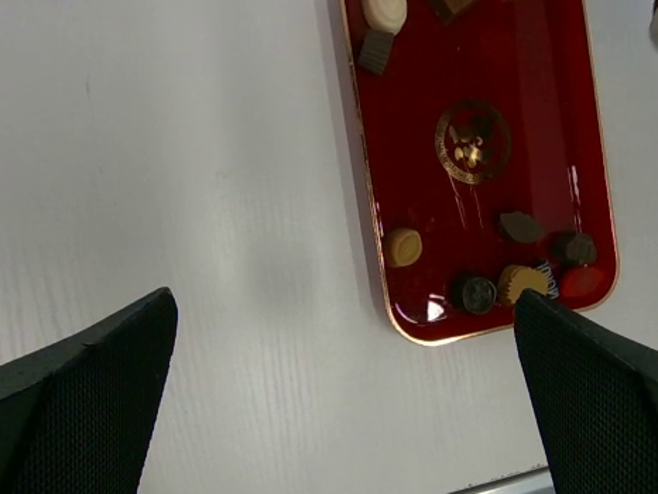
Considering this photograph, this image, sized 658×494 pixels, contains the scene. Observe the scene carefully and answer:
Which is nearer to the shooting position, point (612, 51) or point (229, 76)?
point (229, 76)

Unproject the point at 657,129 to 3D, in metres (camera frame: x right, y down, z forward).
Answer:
(0.239, -0.086, 0.388)

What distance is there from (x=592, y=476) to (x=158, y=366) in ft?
0.33

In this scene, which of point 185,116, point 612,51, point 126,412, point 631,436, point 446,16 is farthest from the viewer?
point 612,51

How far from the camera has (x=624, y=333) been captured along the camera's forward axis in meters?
0.38

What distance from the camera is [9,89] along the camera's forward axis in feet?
0.97

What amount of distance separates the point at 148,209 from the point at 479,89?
0.714 ft

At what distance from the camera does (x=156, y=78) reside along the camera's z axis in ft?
1.02

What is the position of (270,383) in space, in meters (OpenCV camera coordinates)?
(-0.034, 0.079, 0.326)

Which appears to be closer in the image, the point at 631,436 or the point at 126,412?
the point at 631,436

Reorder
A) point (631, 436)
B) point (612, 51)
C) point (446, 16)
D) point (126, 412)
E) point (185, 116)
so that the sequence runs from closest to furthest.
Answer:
point (631, 436) → point (126, 412) → point (185, 116) → point (446, 16) → point (612, 51)

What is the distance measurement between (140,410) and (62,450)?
33mm

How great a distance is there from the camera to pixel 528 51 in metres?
0.36

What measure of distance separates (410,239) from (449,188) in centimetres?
4.8

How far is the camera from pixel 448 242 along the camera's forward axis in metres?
0.35

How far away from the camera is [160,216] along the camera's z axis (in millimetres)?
312

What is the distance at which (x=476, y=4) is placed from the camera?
35.3 centimetres

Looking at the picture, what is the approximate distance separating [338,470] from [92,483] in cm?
25.4

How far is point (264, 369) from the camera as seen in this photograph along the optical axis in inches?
12.83

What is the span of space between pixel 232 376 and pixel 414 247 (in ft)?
0.42

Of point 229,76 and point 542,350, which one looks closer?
point 542,350

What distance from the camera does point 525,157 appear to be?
0.36 meters

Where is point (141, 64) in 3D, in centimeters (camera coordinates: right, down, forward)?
(-10.3, -10.1, 30.9)
